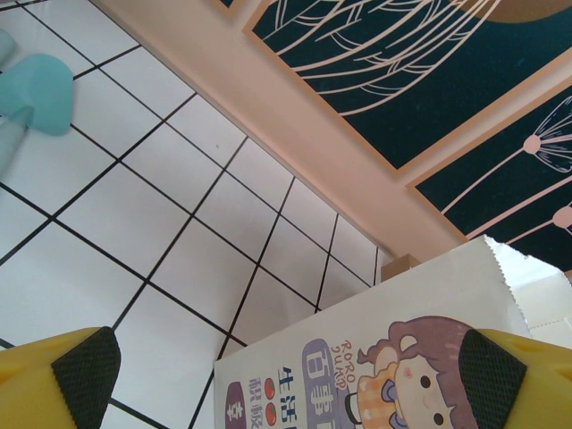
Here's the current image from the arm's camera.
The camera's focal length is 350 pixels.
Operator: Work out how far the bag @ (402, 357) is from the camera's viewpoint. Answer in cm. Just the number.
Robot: 18.4
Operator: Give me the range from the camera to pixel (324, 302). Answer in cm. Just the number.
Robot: 48.0
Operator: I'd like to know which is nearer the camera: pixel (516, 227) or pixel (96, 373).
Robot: pixel (96, 373)
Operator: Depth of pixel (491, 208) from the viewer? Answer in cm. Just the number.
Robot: 57.7
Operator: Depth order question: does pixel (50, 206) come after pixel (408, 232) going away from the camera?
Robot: no
